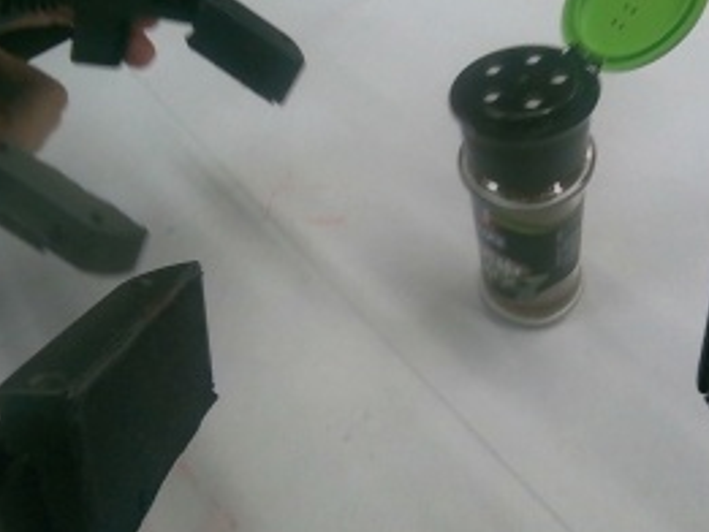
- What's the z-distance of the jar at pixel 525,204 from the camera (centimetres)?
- Looks like 17.2cm.
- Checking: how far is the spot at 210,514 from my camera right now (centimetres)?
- Somewhere near 22.2cm.
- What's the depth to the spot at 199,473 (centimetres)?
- It's roughly 23.2cm from the lens.
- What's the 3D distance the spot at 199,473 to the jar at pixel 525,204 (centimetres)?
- Approximately 15.9cm.
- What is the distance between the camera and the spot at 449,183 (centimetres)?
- I'd say 28.6cm.
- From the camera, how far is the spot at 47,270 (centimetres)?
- 31.9cm, roughly.
